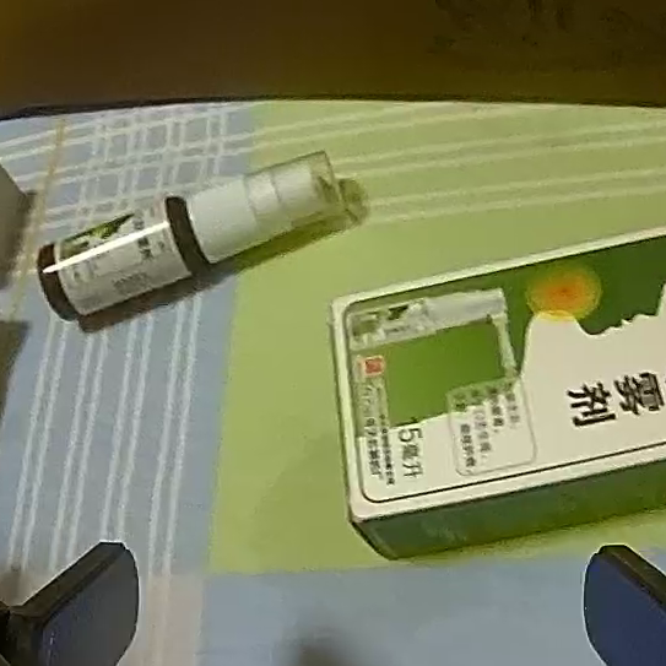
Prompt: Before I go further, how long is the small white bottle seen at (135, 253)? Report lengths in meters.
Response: Based on the photo, the length of the small white bottle seen at (135, 253) is estimated at 0.088 metres.

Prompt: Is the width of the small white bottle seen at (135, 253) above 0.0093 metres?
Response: yes

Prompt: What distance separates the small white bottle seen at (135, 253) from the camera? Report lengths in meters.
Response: In this image, the depth of the small white bottle seen at (135, 253) is roughly 0.249 metres.

